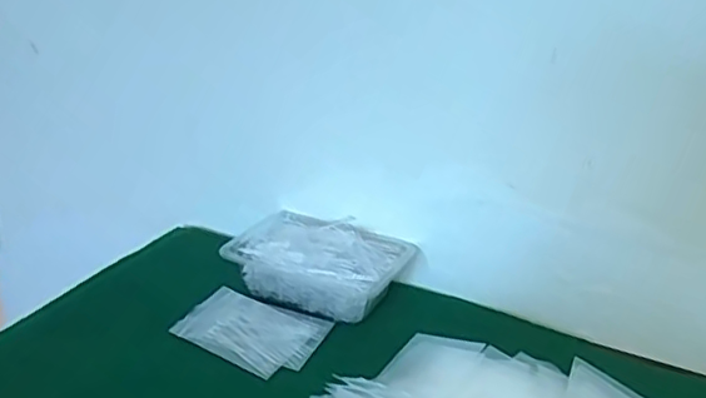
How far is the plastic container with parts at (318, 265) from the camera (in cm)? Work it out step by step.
Opposite edges: (226, 242), (385, 292)
Physical size ≈ 18.0 cm
Size in the image = sqrt((385 - 226)^2 + (292 - 242)^2) = 167 px
Focal length ≈ 710 px
Depth = focal length * physical size / size in the image = 710 * 18.0 / 167 = 76.5 cm
